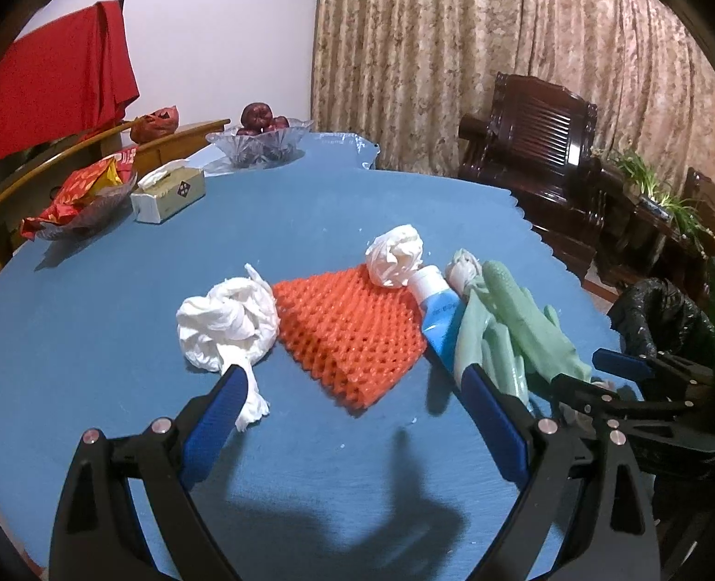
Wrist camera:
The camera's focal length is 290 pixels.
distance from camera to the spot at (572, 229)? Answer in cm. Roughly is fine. 102 centimetres
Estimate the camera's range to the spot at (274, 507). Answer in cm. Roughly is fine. 12 centimetres
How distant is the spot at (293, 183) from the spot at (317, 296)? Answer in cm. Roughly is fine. 35 centimetres
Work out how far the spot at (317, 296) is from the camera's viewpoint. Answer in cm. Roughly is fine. 19 centimetres
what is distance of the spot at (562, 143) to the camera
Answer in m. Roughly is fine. 1.24 metres
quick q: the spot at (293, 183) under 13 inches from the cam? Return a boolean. false
